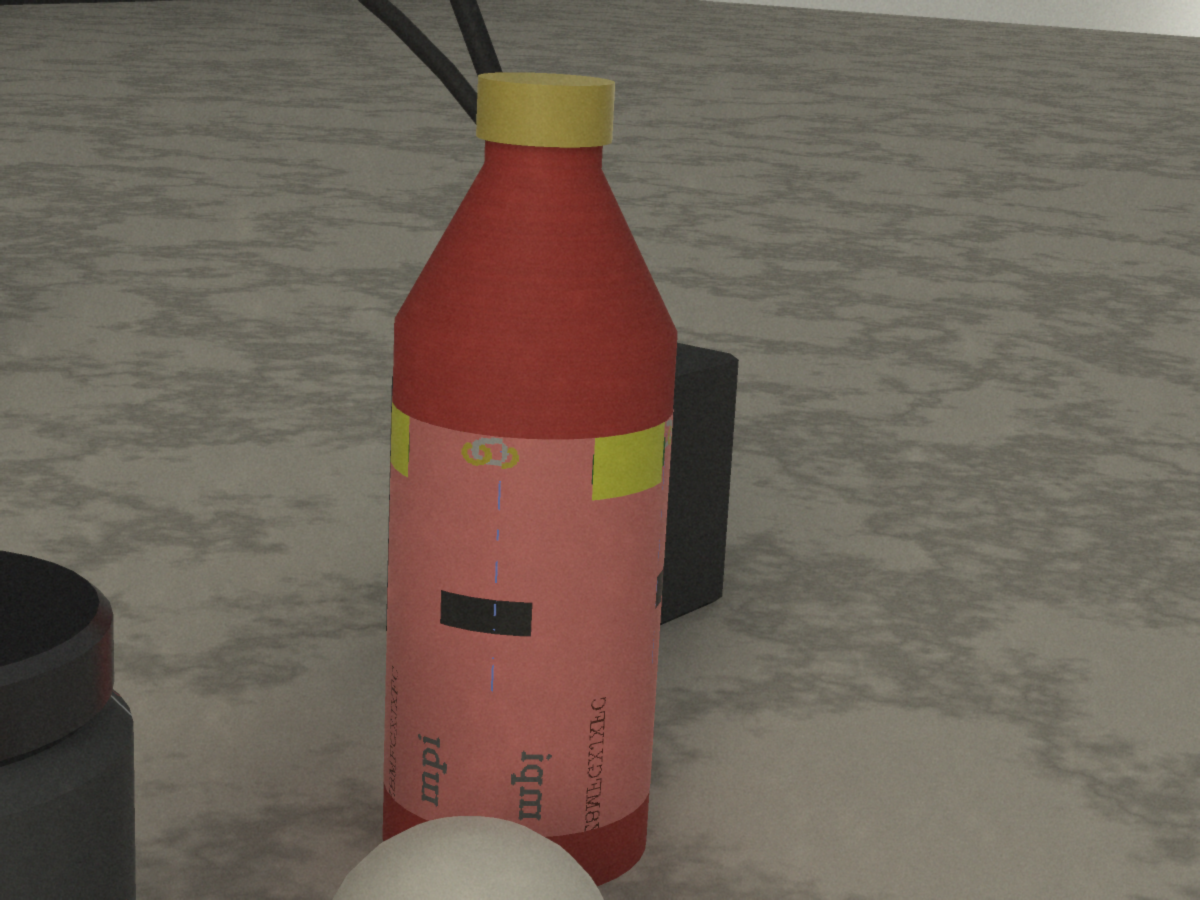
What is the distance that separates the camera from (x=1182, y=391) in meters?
0.985

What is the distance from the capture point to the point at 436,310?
1.404 feet

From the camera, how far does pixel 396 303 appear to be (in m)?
1.099

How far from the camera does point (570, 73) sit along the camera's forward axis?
264.4 cm

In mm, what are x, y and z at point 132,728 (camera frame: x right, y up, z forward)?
(-72, -43, 307)

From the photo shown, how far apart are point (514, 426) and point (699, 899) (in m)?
0.120

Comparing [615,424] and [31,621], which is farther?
[615,424]

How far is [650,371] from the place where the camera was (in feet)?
1.417

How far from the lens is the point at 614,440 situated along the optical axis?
1.406ft

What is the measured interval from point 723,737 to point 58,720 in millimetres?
286

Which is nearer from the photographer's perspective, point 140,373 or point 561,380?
point 561,380

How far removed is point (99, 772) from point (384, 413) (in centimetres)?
57.8

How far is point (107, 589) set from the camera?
0.633 metres

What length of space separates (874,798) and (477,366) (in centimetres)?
17.1

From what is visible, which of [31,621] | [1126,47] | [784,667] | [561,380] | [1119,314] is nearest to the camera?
[31,621]

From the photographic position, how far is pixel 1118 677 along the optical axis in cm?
60.3

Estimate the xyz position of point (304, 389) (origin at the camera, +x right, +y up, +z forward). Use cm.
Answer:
(-13.4, 2.7, 90.0)

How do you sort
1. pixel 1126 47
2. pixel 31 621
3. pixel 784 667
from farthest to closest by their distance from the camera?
pixel 1126 47 → pixel 784 667 → pixel 31 621

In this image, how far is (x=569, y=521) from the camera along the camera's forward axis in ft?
1.407

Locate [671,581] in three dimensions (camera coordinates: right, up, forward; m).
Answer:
(0.022, -0.041, 0.623)

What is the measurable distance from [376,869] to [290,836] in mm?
127

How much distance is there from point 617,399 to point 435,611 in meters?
0.063
